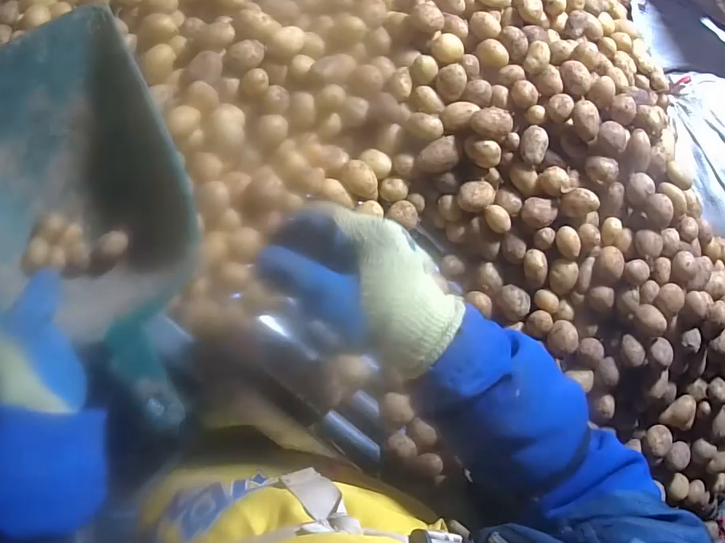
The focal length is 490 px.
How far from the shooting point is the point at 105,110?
12.65 inches

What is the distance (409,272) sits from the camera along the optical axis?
0.305m

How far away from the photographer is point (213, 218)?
416 mm

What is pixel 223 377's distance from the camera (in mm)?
414

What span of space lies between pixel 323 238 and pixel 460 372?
0.395 ft

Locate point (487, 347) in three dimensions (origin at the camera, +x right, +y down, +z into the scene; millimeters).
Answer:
(80, 46, 302)

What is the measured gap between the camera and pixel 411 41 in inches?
18.85

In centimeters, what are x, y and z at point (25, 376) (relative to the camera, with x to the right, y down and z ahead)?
(-22.2, 7.0, 26.6)

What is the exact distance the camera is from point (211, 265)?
41.7 cm

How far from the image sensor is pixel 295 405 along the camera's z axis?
17.07 inches

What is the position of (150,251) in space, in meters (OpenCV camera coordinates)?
(-0.165, -0.018, 0.360)

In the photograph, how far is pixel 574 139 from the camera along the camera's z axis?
446 mm

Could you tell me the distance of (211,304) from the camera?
414 mm
